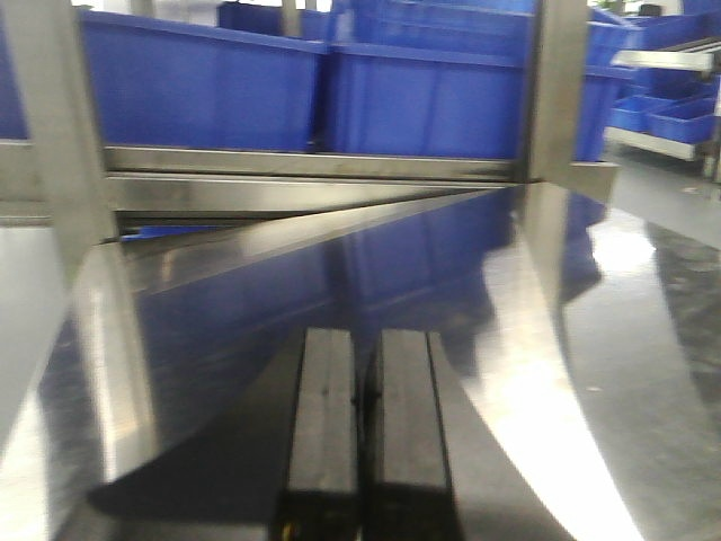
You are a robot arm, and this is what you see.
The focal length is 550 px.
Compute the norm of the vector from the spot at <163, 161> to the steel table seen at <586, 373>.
A string stretched from the spot at <163, 161> to the steel table seen at <586, 373> would measure 50 centimeters.
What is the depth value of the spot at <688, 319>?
From where the picture was taken, the spot at <688, 319> is about 43 centimeters away.
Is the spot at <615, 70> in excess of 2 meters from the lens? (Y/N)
N
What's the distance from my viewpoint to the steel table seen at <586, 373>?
The steel table seen at <586, 373> has a depth from the camera of 37 centimeters.
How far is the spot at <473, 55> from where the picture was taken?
The spot at <473, 55> sits 78 centimeters from the camera.
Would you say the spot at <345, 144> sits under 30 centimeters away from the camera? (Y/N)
N
